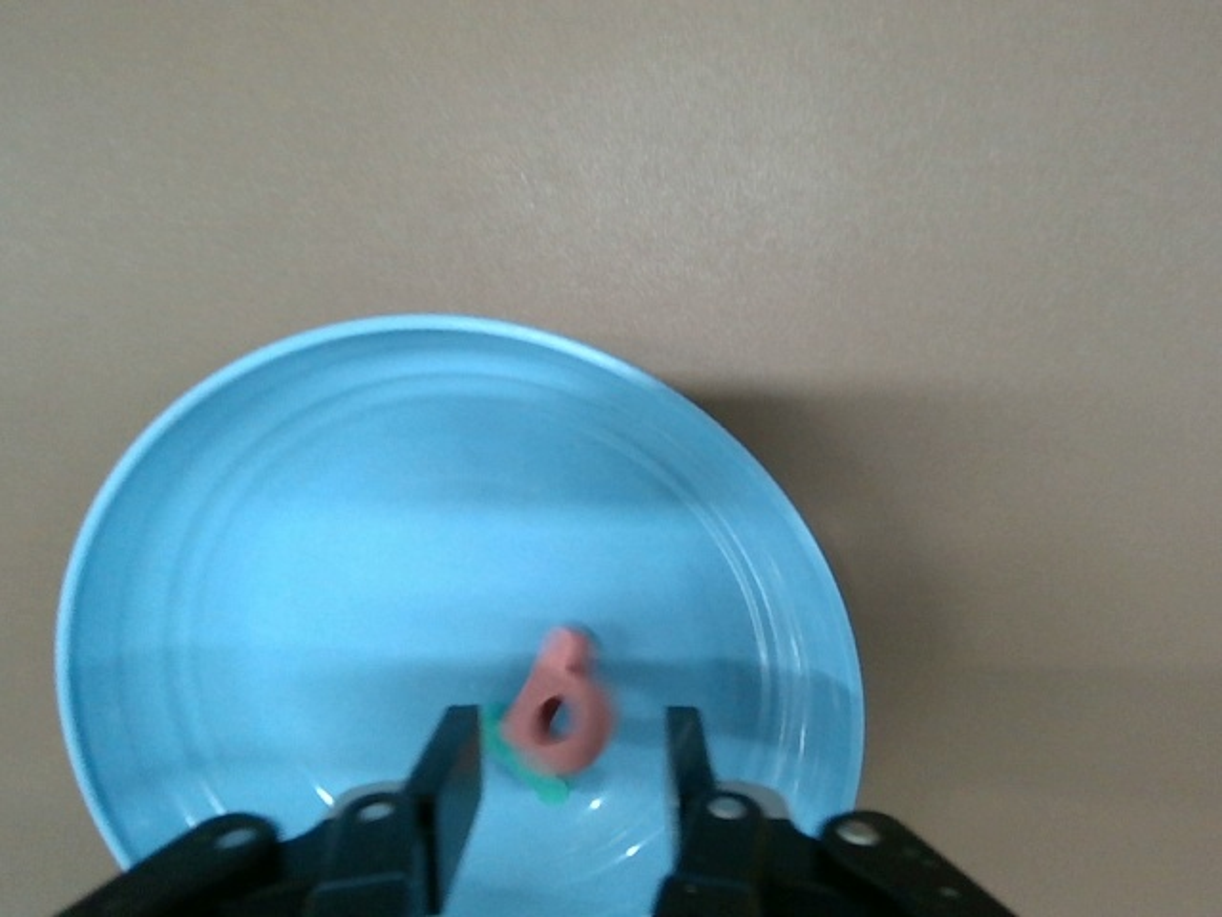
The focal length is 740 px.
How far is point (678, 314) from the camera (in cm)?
17.9
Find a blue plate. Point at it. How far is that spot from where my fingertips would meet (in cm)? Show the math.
Where the fingertips would meet: at (570, 746), depth ≈ 16.4 cm
Blue plate: at (337, 549), depth ≈ 19.2 cm
Ahead = object depth - fingertip depth = 19.2 - 16.4 = 2.8 cm
Right of the fingertips ≈ -6.3 cm
Down from the fingertips ≈ -4.1 cm
Straight-line distance = sqrt(ahead^2 + right^2 + down^2) = sqrt(2.8^2 + (-6.3)^2 + (-4.1)^2) = 8.0 cm
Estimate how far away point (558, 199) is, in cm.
17.5
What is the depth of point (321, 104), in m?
0.175
